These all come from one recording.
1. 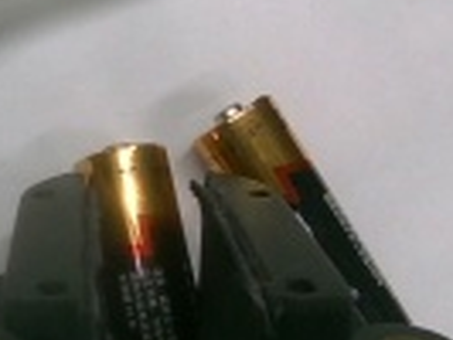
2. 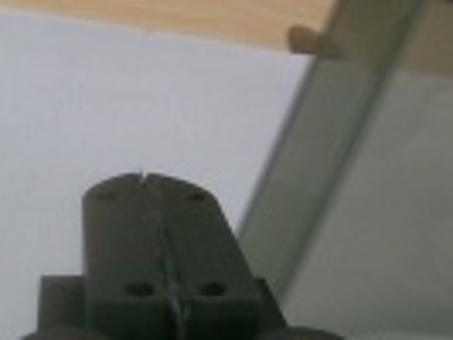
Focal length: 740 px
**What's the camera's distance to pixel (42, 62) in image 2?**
Somewhere near 0.246 m.

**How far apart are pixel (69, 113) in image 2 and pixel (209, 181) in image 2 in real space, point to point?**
Estimated: 0.058 m.

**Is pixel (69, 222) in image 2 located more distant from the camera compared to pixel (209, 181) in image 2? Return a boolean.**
False

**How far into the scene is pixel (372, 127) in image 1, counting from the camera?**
About 0.142 m from the camera.

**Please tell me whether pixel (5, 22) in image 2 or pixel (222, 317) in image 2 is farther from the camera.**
The more distant is pixel (5, 22) in image 2.

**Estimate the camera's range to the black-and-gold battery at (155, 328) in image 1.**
It's about 0.091 m away.

